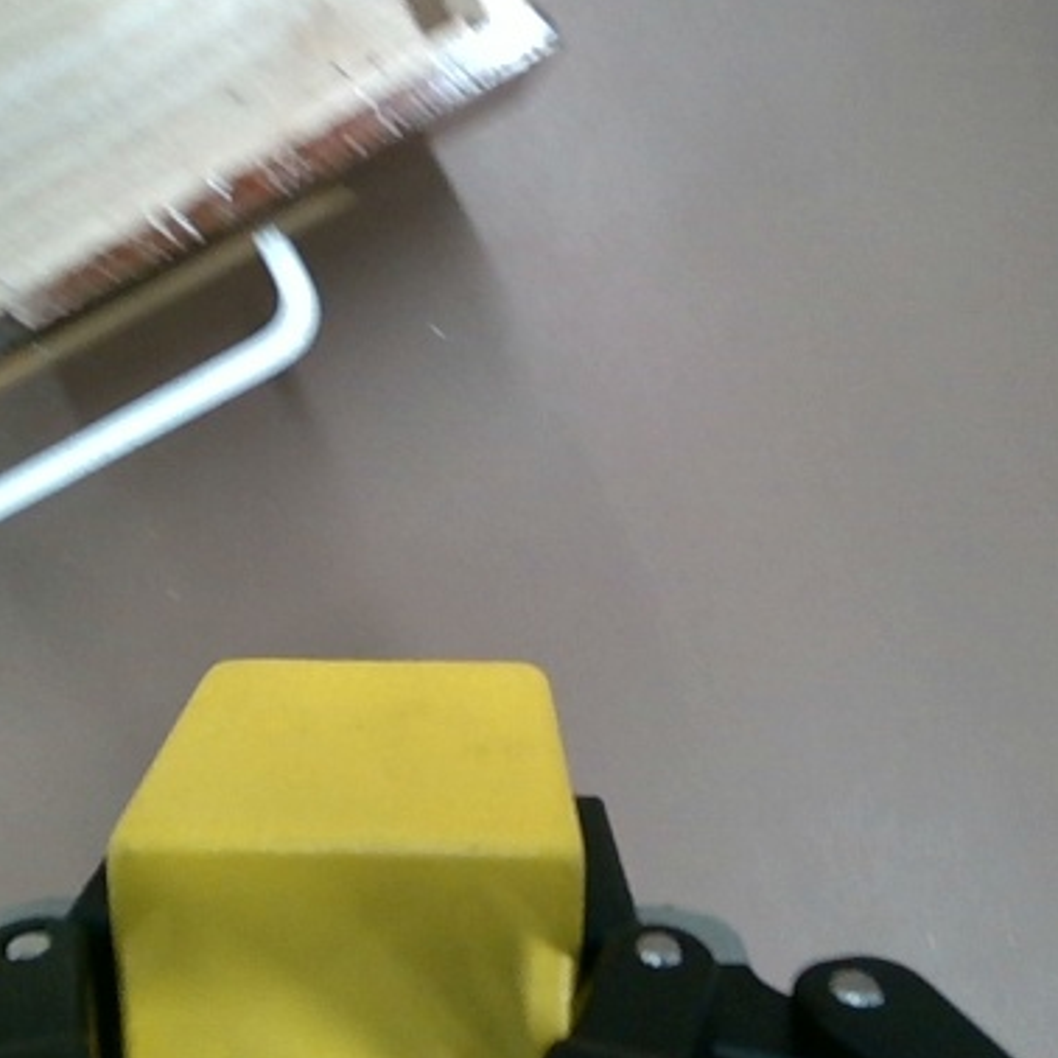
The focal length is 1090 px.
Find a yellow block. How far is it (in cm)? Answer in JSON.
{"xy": [348, 841], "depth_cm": 10.8}
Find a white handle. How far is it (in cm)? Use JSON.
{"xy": [256, 359], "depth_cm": 28.9}
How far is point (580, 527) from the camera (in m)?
0.44
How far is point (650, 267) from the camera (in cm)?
43.4
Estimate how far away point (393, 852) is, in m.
0.11
